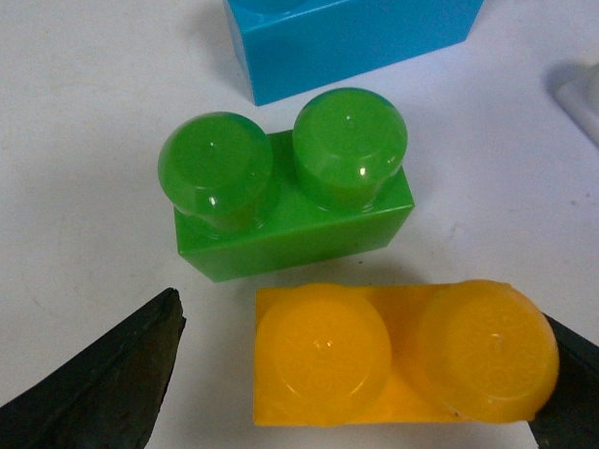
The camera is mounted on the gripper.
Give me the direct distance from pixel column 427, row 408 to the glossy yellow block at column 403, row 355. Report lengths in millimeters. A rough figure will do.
That's roughly 13 mm.
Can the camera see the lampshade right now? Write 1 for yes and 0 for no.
0
